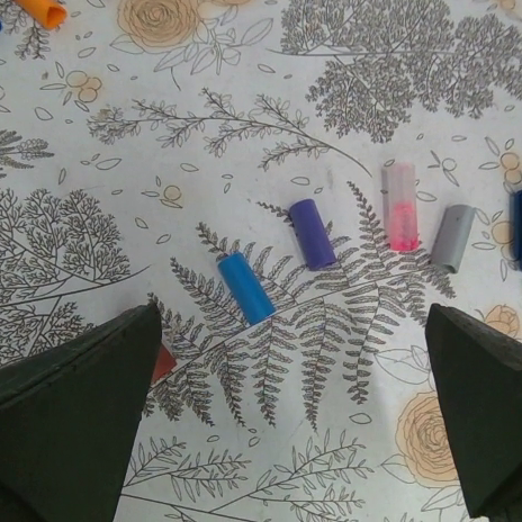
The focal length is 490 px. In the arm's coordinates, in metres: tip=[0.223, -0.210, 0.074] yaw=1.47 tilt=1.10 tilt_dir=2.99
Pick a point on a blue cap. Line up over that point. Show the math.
Blue cap: pixel (246, 290)
Where the gripper would land: (275, 332)
Gap right in the picture ≈ -0.013 m
Gap up in the picture ≈ 0.017 m
Picture right, in the arm's axes = (cos(yaw), sin(yaw)) = (cos(1.47), sin(1.47)) = (0.101, 0.995)
Picture up, in the arm's axes = (-sin(yaw), cos(yaw)) = (-0.995, 0.101)
Move = gap right × picture right + gap up × picture up = -0.013 × (0.101, 0.995) + 0.017 × (-0.995, 0.101) = (-0.018, -0.011) m
Goal = tip + move = (0.223, -0.210) + (-0.018, -0.011) = (0.205, -0.221) m
Distance to move = √((-0.018)² + (-0.011)²) = 0.021 m
Already lined up (within 0.02 m)? 0.021 ≥ 0.02, so no
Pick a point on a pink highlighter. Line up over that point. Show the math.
Pink highlighter: pixel (402, 187)
Where the gripper would land: (275, 332)
Gap right in the picture ≈ 0.056 m
Gap up in the picture ≈ 0.065 m
Picture right, in the arm's axes = (cos(yaw), sin(yaw)) = (cos(1.47), sin(1.47)) = (0.101, 0.995)
Picture up, in the arm's axes = (-sin(yaw), cos(yaw)) = (-0.995, 0.101)
Move = gap right × picture right + gap up × picture up = 0.056 × (0.101, 0.995) + 0.065 × (-0.995, 0.101) = (-0.059, 0.062) m
Goal = tip + move = (0.223, -0.210) + (-0.059, 0.062) = (0.164, -0.148) m
Distance to move = √((-0.059)² + 0.062²) = 0.086 m
Already lined up (within 0.02 m)? 0.086 ≥ 0.02, so no
